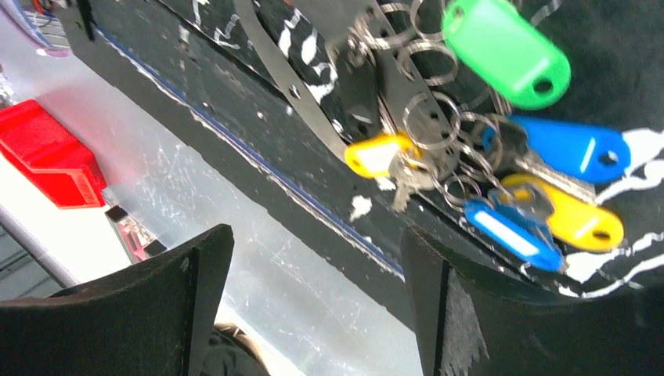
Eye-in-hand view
Operator: What's the 3D distance the keys @ [548, 189] to the spot at [637, 168]? Roughly is fine.
Robot: The 3D distance between the keys @ [548, 189] and the spot at [637, 168] comes to 3 centimetres.
Operator: Range to the spot at [160, 33]? Roughly is fine.
Robot: The depth of the spot at [160, 33] is 24 centimetres.
Operator: In this picture, how far from the camera is the keys @ [548, 189]? Roughly is fine.
Robot: The camera depth at the keys @ [548, 189] is 14 centimetres.
Operator: quick q: the spot at [326, 44] under 8 centimetres from the cam?
Robot: nope
Operator: Tell me: the spot at [172, 323] or the spot at [613, 257], which is nearer the camera?
Robot: Of the spot at [613, 257] and the spot at [172, 323], the one nearer the lens is the spot at [172, 323].
Operator: Which is closest to the camera between the spot at [454, 231] and the spot at [435, 258]?
Robot: For the spot at [454, 231] versus the spot at [435, 258], closer to the camera is the spot at [435, 258].
Operator: I'm wondering how far the spot at [326, 44] is from the spot at [613, 257]. Roughly is fine.
Robot: Straight-line distance, the spot at [613, 257] to the spot at [326, 44]: 16 centimetres.
Operator: the depth at the spot at [637, 168]? Roughly is fine.
Robot: From the viewpoint of this photo, the spot at [637, 168] is 12 centimetres away.
